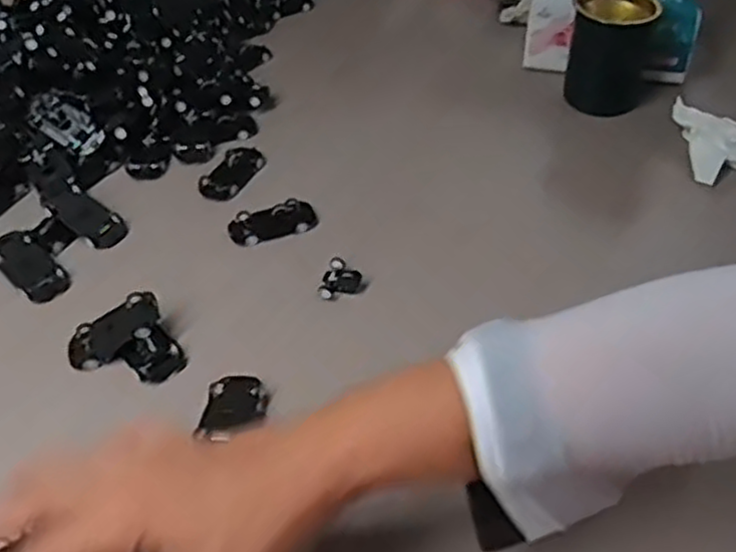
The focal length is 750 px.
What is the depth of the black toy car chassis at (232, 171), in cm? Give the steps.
Endpoints: (256, 148), (206, 199)
Actual size ≈ 5.9 cm
Size in the image = √((256 - 206)² + (199 - 148)²) = 71 px
Distance from the camera = focal length · actual size / size in the image = 750 · 5.9 / 71 = 62.3 cm
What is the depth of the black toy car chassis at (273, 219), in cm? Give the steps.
Endpoints: (228, 234), (316, 212)
Actual size ≈ 7.0 cm
Size in the image = √((316 - 228)² + (234 - 212)²) = 91 px
Distance from the camera = focal length · actual size / size in the image = 750 · 7.0 / 91 = 57.7 cm
